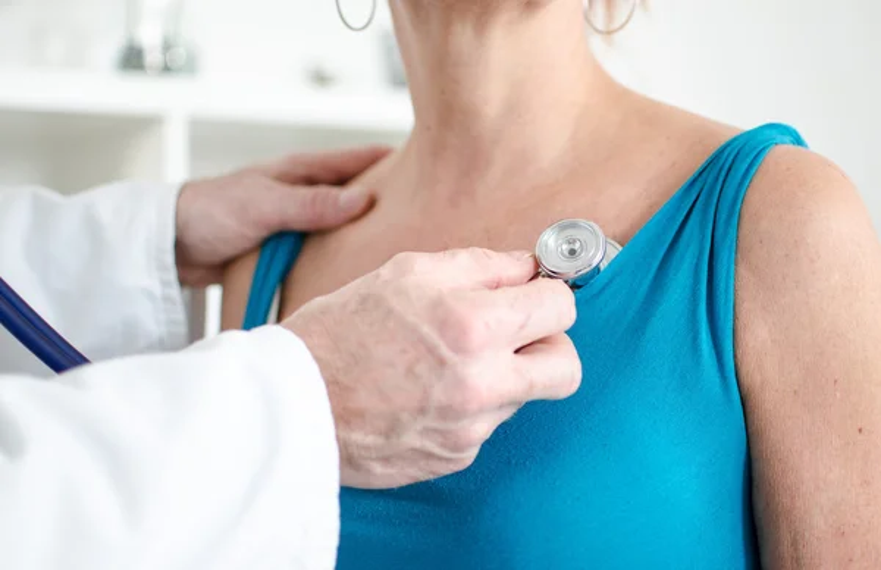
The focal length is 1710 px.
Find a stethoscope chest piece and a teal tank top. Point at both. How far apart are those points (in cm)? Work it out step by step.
Stethoscope chest piece: at (574, 250), depth ≈ 94.2 cm
Teal tank top: at (607, 432), depth ≈ 92.0 cm
Gap in the image plane ≈ 10.0 cm
Depth gap = 94.2 − 92.0 = 2.2 cm
Straight-line distance = √(gap in the image plane² + depth gap²) = √(10.0² + 2.2²) = 10.2 cm
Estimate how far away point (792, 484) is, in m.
0.901
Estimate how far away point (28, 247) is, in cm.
118.4
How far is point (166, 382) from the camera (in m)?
0.792
